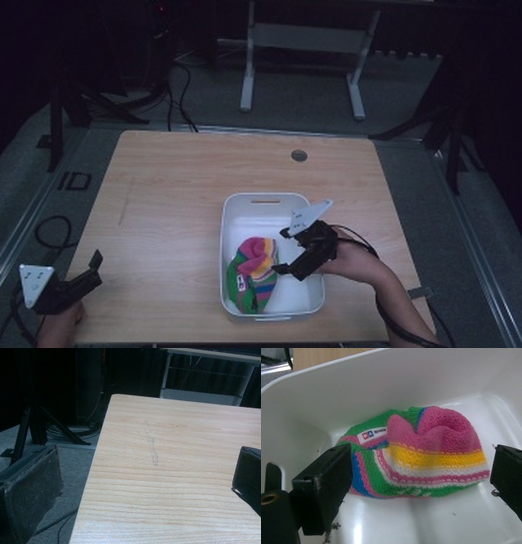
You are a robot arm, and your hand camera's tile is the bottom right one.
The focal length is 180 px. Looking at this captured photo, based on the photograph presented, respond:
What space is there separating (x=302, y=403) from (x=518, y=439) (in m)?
0.249

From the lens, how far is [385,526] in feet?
0.616

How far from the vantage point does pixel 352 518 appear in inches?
7.68

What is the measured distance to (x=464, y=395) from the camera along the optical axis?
23.5cm

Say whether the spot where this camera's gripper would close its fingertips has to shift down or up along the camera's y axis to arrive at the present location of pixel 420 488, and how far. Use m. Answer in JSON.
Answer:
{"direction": "down", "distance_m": 0.033}

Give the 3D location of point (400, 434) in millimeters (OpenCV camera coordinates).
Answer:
(9, -10, 160)

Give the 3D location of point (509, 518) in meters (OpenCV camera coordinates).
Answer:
(0.122, 0.075, 0.174)

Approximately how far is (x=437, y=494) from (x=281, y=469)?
149 millimetres

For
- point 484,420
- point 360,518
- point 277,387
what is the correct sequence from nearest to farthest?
point 277,387
point 360,518
point 484,420

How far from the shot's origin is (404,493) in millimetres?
163

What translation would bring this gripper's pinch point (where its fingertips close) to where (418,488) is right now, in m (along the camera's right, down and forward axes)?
(0.008, 0.033, 0.051)

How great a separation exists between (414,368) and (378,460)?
0.343 feet

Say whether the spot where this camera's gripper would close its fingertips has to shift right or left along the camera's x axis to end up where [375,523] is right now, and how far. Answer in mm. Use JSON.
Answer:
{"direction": "left", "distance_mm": 34}

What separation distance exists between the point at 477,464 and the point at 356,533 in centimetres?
14.6

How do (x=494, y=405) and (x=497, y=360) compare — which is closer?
(x=497, y=360)

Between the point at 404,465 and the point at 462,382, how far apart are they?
5.64 inches

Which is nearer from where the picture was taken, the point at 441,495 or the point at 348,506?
the point at 441,495

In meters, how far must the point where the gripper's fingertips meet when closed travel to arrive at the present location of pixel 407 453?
0.040

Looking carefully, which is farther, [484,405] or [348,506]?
[484,405]

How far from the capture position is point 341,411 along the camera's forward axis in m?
0.213

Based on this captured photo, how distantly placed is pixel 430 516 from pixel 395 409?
5.34 inches

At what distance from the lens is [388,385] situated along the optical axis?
7.82 inches

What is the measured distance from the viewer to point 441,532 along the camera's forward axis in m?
0.178

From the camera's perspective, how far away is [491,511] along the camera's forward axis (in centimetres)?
17.9

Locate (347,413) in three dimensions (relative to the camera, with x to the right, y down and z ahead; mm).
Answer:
(-52, -39, 219)

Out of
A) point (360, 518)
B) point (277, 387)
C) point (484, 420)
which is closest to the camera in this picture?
point (277, 387)

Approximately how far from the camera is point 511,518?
0.571 feet
